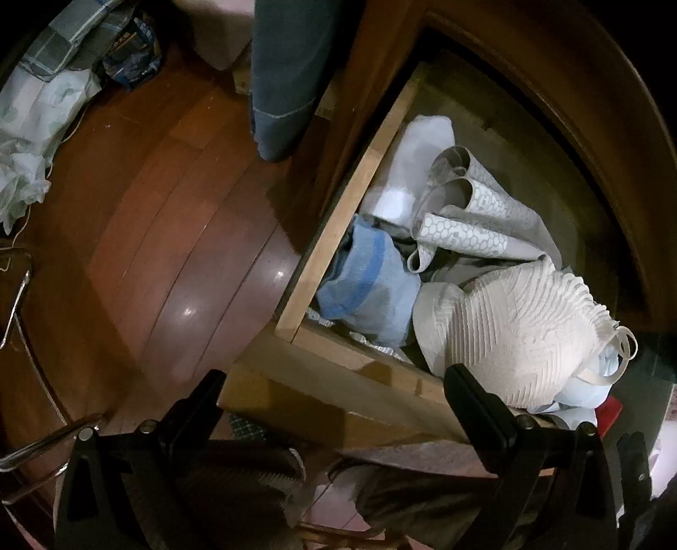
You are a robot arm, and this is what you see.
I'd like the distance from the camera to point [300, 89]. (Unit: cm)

14.7 cm

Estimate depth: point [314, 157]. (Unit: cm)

45.8 cm

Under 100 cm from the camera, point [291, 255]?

yes

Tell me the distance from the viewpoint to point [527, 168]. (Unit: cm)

23.1 cm

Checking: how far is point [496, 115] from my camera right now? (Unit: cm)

18.7 cm

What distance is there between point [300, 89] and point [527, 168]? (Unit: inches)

11.0 in

